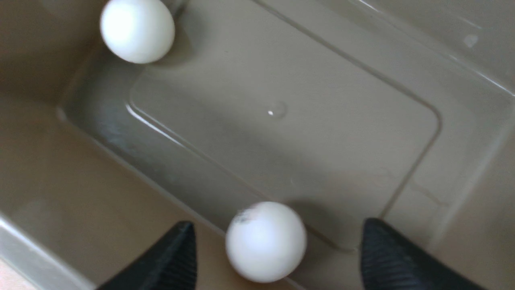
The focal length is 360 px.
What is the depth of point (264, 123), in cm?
22.5
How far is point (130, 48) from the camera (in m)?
0.20
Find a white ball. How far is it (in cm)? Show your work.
Location: (265, 238)
Opposite edges: (229, 258), (304, 226)
Apparent span = √((304 - 229)² + (258 - 226)²) = 82 px
True span ≈ 4.2 cm
Depth = focal length · true span / apparent span = 360 · 4.2 / 82 = 18.4 cm
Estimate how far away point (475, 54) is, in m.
0.22
